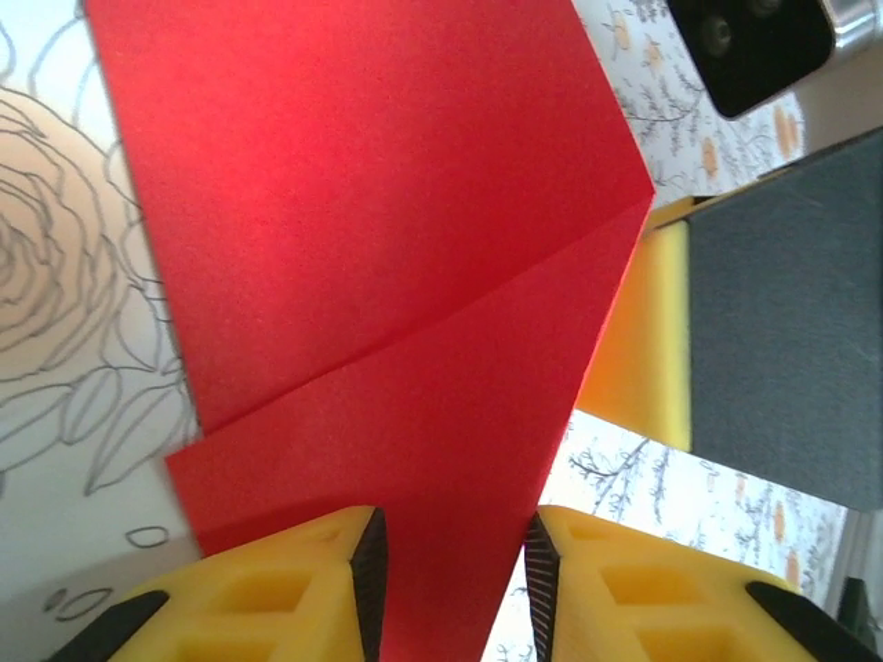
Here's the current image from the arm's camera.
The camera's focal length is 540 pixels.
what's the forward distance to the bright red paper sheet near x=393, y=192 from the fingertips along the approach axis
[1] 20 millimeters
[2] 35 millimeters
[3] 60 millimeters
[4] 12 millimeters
2
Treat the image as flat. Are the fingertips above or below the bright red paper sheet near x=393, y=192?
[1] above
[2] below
2
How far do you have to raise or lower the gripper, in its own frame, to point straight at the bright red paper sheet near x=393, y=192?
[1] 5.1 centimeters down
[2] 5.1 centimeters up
2
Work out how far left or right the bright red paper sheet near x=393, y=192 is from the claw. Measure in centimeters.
1.2 centimeters to the left
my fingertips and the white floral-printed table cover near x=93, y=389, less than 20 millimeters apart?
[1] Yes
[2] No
2
